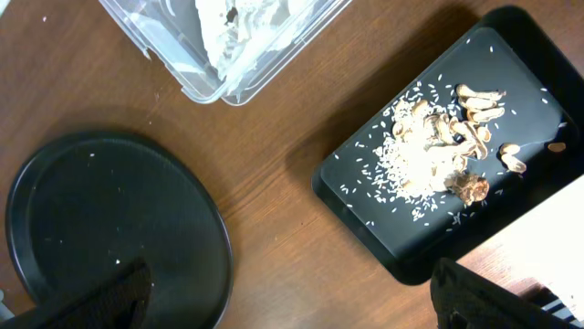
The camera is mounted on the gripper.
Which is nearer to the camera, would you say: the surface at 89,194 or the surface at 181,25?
surface at 181,25
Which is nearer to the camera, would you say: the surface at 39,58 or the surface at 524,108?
surface at 524,108
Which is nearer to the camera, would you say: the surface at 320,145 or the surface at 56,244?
surface at 320,145
